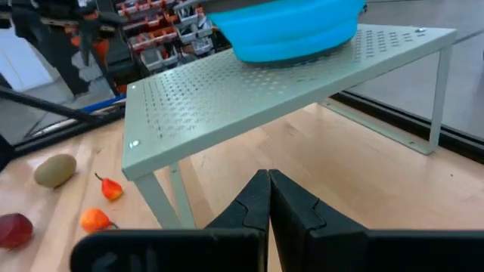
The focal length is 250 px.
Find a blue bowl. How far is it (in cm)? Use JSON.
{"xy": [280, 30], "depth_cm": 22.0}
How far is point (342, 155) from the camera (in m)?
0.35
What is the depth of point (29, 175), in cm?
52.6
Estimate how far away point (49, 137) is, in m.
0.65
